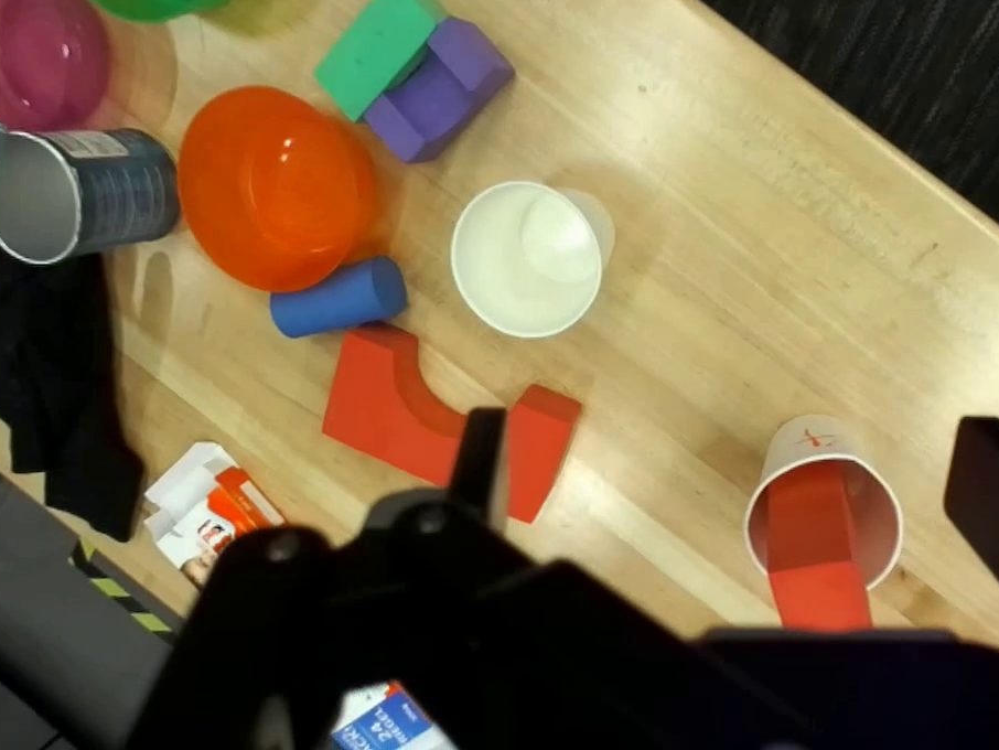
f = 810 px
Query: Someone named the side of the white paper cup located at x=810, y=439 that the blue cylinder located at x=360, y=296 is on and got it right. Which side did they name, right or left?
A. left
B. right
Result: A
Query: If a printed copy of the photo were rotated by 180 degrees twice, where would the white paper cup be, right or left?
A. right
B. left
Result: A
